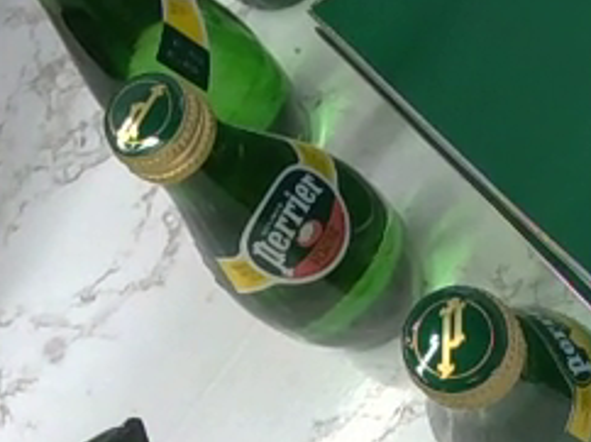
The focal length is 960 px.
Is the x-value of the bottle cap seen at (x=462, y=350) larger than that of the green-capped bottle seen at (x=289, y=228) in the image?
=> yes
Is the claim 'the bottle cap seen at (x=462, y=350) is not on the right side of the photo' correct?
=> no
Discarding the one that sits higher in the picture, which of the green-capped bottle seen at (x=289, y=228) or the bottle cap seen at (x=462, y=350) is kept?
=> the bottle cap
